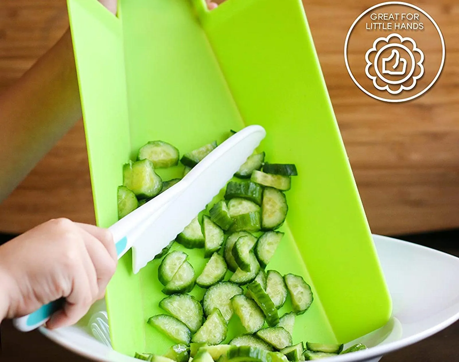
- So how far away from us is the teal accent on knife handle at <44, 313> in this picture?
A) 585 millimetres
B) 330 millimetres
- A
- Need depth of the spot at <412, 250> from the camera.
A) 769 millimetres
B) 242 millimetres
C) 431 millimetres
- A
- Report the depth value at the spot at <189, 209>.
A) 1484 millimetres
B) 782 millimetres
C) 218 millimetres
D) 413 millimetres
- B
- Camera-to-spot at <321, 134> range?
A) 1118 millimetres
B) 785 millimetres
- B
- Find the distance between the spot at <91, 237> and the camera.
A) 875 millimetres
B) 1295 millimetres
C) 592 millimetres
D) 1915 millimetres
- C
